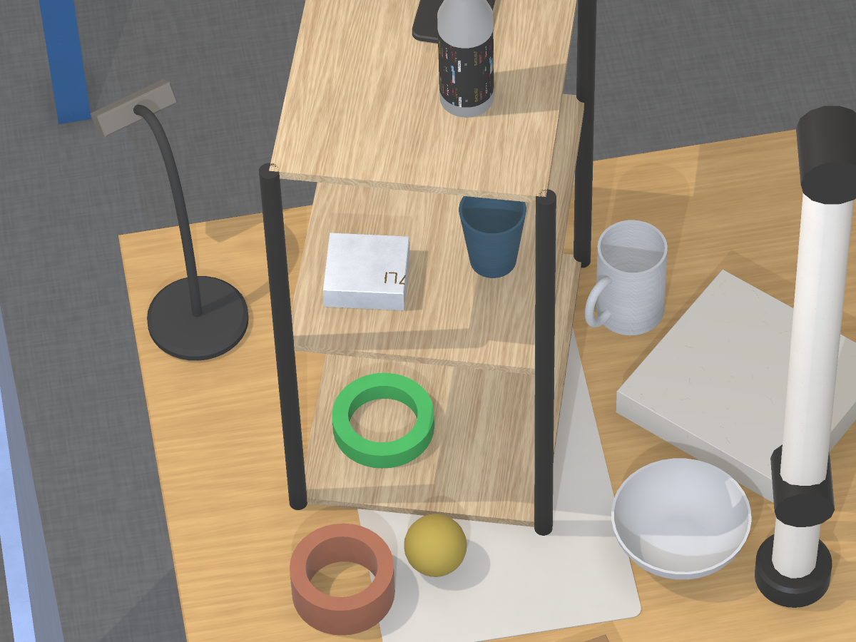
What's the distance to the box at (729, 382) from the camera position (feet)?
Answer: 12.9 ft
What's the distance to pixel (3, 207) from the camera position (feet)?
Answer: 17.6 ft
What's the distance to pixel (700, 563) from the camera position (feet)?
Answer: 12.6 ft
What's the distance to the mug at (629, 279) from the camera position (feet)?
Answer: 12.9 ft
